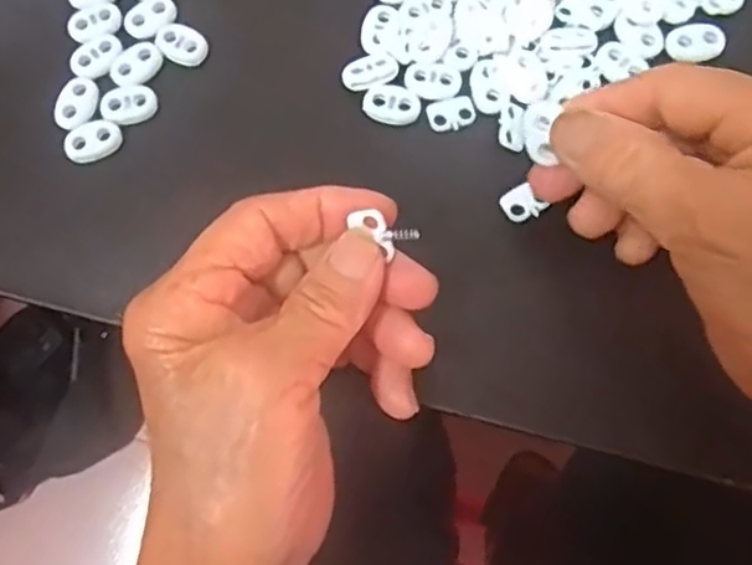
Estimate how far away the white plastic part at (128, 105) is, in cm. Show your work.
Edge pixels: (99, 105), (158, 105)
Actual size ≈ 2.4 cm
Apparent size = 158 - 99 = 59 px
Focal length ≈ 750 px
Distance = focal length * actual size / apparent size = 750 * 2.4 / 59 = 30.5 cm
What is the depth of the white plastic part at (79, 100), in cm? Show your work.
Edge pixels: (76, 77), (76, 127)
Actual size ≈ 2.0 cm
Apparent size = 127 - 77 = 50 px
Distance = focal length * actual size / apparent size = 750 * 2.0 / 50 = 30.0 cm
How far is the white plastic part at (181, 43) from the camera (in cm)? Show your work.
Edge pixels: (156, 34), (207, 56)
Actual size ≈ 2.3 cm
Apparent size = sqrt((207 - 156)^2 + (56 - 34)^2) = 56 px
Distance = focal length * actual size / apparent size = 750 * 2.3 / 56 = 30.8 cm
